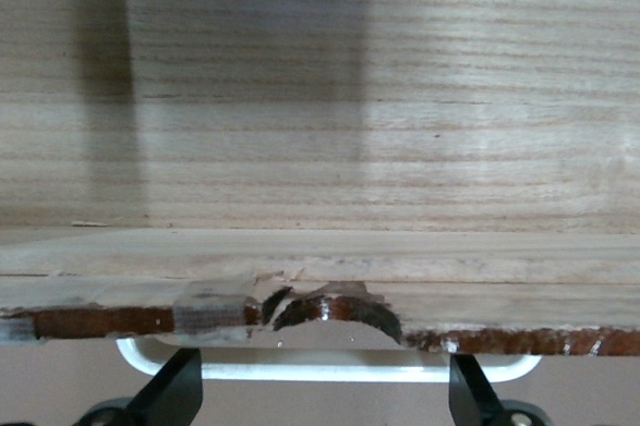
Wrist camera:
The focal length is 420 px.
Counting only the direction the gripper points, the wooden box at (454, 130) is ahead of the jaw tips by 21 mm.
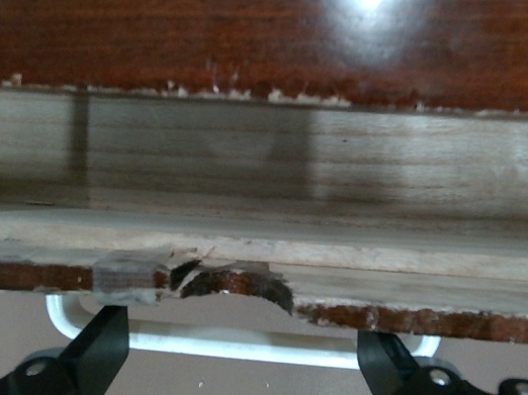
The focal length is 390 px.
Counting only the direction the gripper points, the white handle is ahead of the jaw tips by 37 mm.
